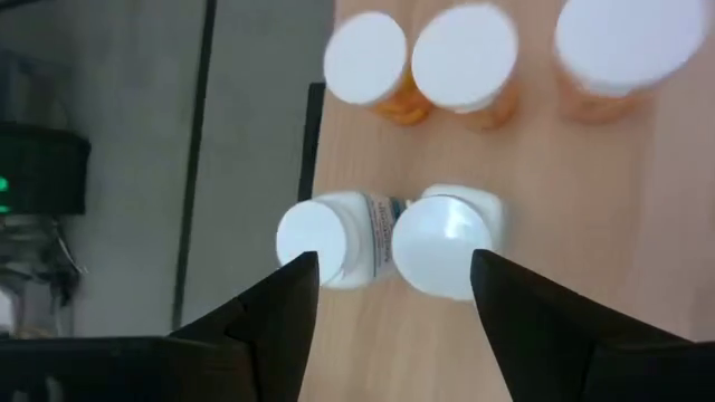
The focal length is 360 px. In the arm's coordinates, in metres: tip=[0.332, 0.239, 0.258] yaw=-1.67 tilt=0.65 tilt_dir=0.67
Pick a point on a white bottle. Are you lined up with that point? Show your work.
White bottle: at (339, 225)
Where the gripper would land if it went straight down: (430, 261)
Offset right in the image ≈ -0.042 m
Offset up in the image ≈ 0.015 m
Image right, in the arm's axes = (cos(yaw), sin(yaw)) = (cos(-1.67), sin(-1.67)) = (-0.099, -0.995)
Image up, in the arm's axes = (-sin(yaw), cos(yaw)) = (0.995, -0.099)
Move = offset right · image right + offset up · image up = -0.042 · (-0.099, -0.995) + 0.015 · (0.995, -0.099) = (0.019, 0.040) m
Target = tip + move = (0.332, 0.239) + (0.019, 0.040) = (0.351, 0.279) m
Distance to move = √(0.019² + 0.040²) = 0.044 m
Lined up (within 0.02 m)? 0.044 ≥ 0.02, so no
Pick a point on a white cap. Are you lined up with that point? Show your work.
White cap: at (465, 50)
Where the gripper would land if it went straight down: (430, 261)
Offset right in the image ≈ 0.014 m
Offset up in the image ≈ 0.089 m
Image right, in the arm's axes = (cos(yaw), sin(yaw)) = (cos(-1.67), sin(-1.67)) = (-0.099, -0.995)
Image up, in the arm's axes = (-sin(yaw), cos(yaw)) = (0.995, -0.099)
Move = offset right · image right + offset up · image up = 0.014 · (-0.099, -0.995) + 0.089 · (0.995, -0.099) = (0.087, -0.023) m
Target = tip + move = (0.332, 0.239) + (0.087, -0.023) = (0.419, 0.216) m
Distance to move = √(0.087² + (-0.023)²) = 0.090 m
Lined up (within 0.02 m)? 0.090 ≥ 0.02, so no
